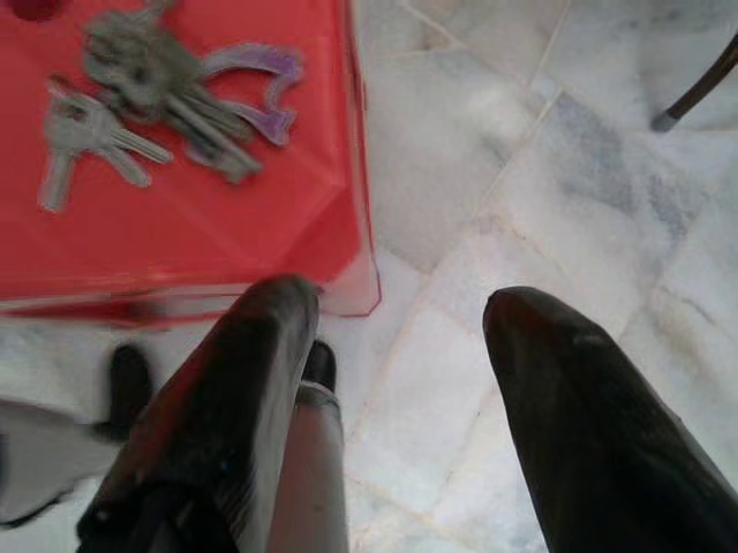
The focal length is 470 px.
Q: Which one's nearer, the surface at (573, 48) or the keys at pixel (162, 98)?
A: The keys at pixel (162, 98).
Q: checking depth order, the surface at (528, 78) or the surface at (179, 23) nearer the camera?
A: The surface at (179, 23).
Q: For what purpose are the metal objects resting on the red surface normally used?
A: They are normally used to open and close locks.
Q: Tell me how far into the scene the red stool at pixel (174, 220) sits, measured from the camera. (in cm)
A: 19.2 centimeters.
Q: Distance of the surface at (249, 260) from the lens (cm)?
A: 19.2 centimeters.
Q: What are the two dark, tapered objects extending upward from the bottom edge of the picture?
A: They appear to be the fingers of the gripper.
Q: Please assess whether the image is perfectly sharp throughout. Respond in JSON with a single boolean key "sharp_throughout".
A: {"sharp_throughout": false}
